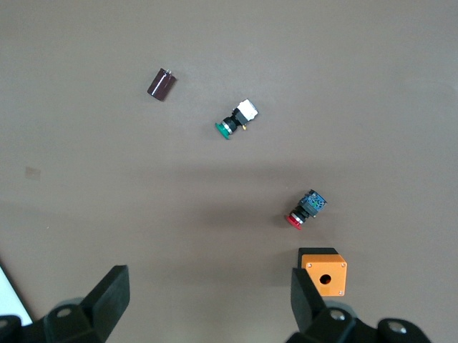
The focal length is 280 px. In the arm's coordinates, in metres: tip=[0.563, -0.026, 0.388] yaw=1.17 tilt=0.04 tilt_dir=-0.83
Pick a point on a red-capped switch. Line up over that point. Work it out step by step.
Red-capped switch: at (305, 209)
Where the gripper would land: (226, 173)
Error right in the picture ≈ 0.153 m
Error up in the picture ≈ -0.070 m
Picture right, in the arm's axes = (cos(yaw), sin(yaw)) = (cos(1.17), sin(1.17)) = (0.390, 0.921)
Picture up, in the arm's axes = (-sin(yaw), cos(yaw)) = (-0.921, 0.390)
Move = error right × picture right + error up × picture up = 0.153 × (0.390, 0.921) + (-0.070) × (-0.921, 0.390) = (0.124, 0.114) m
New position = tip + move = (0.563, -0.026) + (0.124, 0.114) = (0.687, 0.088) m
Length of the move = √(0.124² + 0.114²) = 0.168 m
Lined up already (within 0.02 m)? 0.168 ≥ 0.02, so no
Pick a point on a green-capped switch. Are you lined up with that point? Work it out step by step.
Green-capped switch: at (236, 120)
Where the gripper would land: (226, 173)
Error right in the picture ≈ 0.021 m
Error up in the picture ≈ 0.102 m
Picture right, in the arm's axes = (cos(yaw), sin(yaw)) = (cos(1.17), sin(1.17)) = (0.390, 0.921)
Picture up, in the arm's axes = (-sin(yaw), cos(yaw)) = (-0.921, 0.390)
Move = error right × picture right + error up × picture up = 0.021 × (0.390, 0.921) + 0.102 × (-0.921, 0.390) = (-0.086, 0.059) m
New position = tip + move = (0.563, -0.026) + (-0.086, 0.059) = (0.477, 0.033) m
Length of the move = √((-0.086)² + 0.059²) = 0.104 m
Lined up (within 0.02 m)? 0.104 ≥ 0.02, so no
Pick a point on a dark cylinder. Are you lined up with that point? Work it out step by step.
Dark cylinder: at (161, 83)
Where the gripper would land: (226, 173)
Error right in the picture ≈ -0.114 m
Error up in the picture ≈ 0.169 m
Picture right, in the arm's axes = (cos(yaw), sin(yaw)) = (cos(1.17), sin(1.17)) = (0.390, 0.921)
Picture up, in the arm's axes = (-sin(yaw), cos(yaw)) = (-0.921, 0.390)
Move = error right × picture right + error up × picture up = -0.114 × (0.390, 0.921) + 0.169 × (-0.921, 0.390) = (-0.200, -0.039) m
New position = tip + move = (0.563, -0.026) + (-0.200, -0.039) = (0.363, -0.065) m
Length of the move = √((-0.200)² + (-0.039)²) = 0.204 m
Lined up (within 0.02 m)? 0.204 ≥ 0.02, so no
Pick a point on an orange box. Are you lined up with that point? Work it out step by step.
Orange box: at (323, 271)
Where the gripper would land: (226, 173)
Error right in the picture ≈ 0.181 m
Error up in the picture ≈ -0.183 m
Picture right, in the arm's axes = (cos(yaw), sin(yaw)) = (cos(1.17), sin(1.17)) = (0.390, 0.921)
Picture up, in the arm's axes = (-sin(yaw), cos(yaw)) = (-0.921, 0.390)
Move = error right × picture right + error up × picture up = 0.181 × (0.390, 0.921) + (-0.183) × (-0.921, 0.390) = (0.239, 0.095) m
New position = tip + move = (0.563, -0.026) + (0.239, 0.095) = (0.802, 0.069) m
Length of the move = √(0.239² + 0.095²) = 0.257 m
Lined up (within 0.02 m)? 0.257 ≥ 0.02, so no
